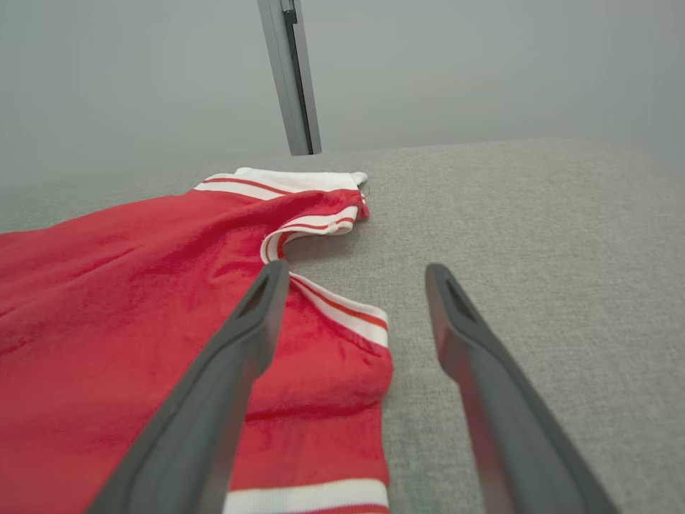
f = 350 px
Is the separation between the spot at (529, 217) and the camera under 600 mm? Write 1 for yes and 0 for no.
1
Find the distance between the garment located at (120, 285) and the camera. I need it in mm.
206 mm
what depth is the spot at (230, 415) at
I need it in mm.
68 mm
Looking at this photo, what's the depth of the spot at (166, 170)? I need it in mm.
411 mm
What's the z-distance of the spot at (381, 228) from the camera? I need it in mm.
257 mm
